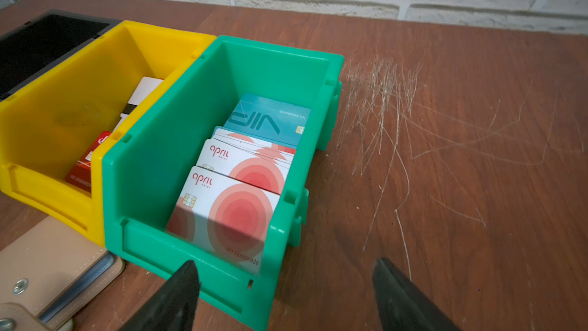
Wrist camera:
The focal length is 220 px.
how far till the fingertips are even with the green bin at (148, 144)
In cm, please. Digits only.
6.8
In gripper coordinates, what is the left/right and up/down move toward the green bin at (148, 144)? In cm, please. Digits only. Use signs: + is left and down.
[9.5, -2.5]
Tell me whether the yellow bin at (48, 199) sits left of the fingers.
yes
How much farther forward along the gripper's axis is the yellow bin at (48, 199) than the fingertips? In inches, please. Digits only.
2.4
